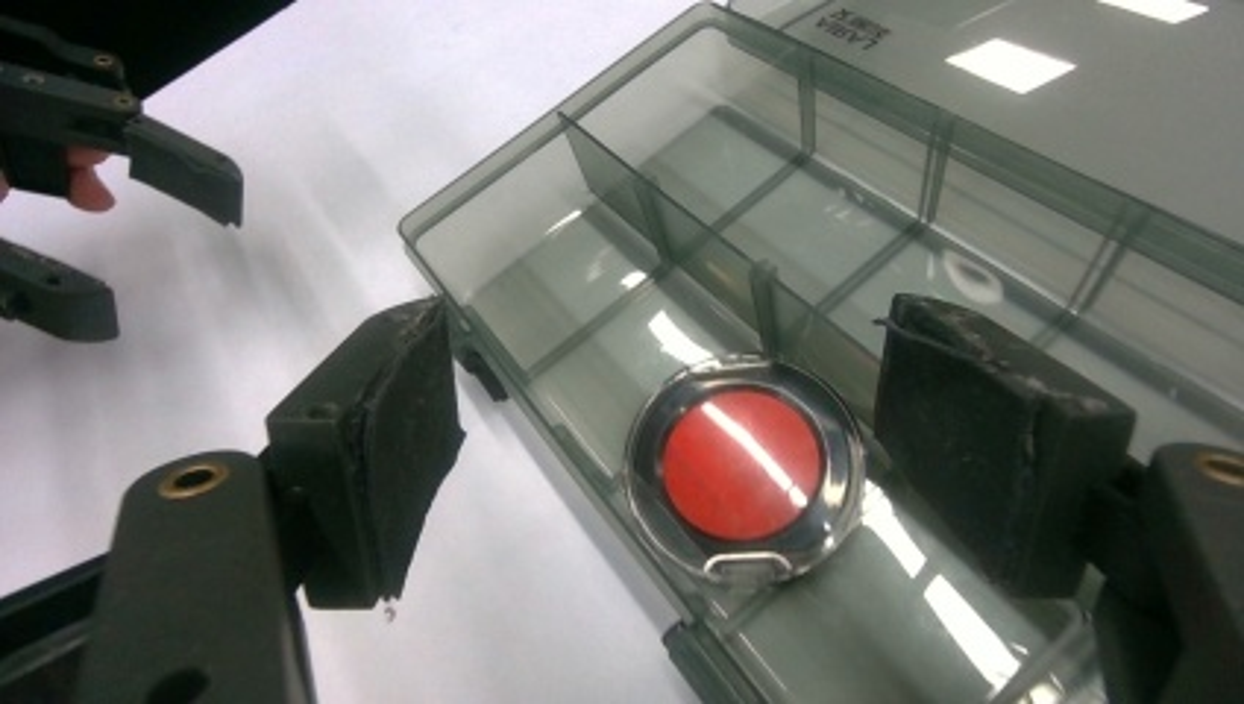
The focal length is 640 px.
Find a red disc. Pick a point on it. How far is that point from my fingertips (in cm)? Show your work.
Where the fingertips would meet: pixel (671, 401), depth ~ 11.2 cm
Red disc: pixel (740, 453), depth ~ 16.4 cm
Ahead = object depth - fingertip depth = 16.4 - 11.2 = 5.2 cm
Right of the fingertips ~ 2.2 cm
Down from the fingertips ~ 1.7 cm
Total distance = sqrt(ahead**2 + right**2 + down**2) = sqrt(5.2**2 + 2.2**2 + 1.7**2) = 5.9 cm
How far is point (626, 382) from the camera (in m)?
0.195
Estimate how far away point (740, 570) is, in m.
0.150
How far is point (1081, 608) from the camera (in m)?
0.134
